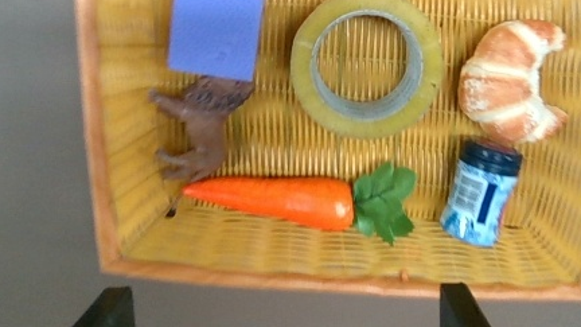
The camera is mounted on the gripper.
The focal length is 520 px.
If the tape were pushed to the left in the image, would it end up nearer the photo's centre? yes
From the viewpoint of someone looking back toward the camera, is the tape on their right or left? left
